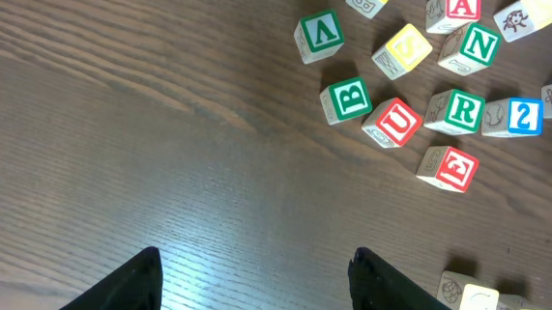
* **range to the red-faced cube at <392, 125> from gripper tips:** 0.204 m
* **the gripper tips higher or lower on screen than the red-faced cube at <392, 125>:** lower
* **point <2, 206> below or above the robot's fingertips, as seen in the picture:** above
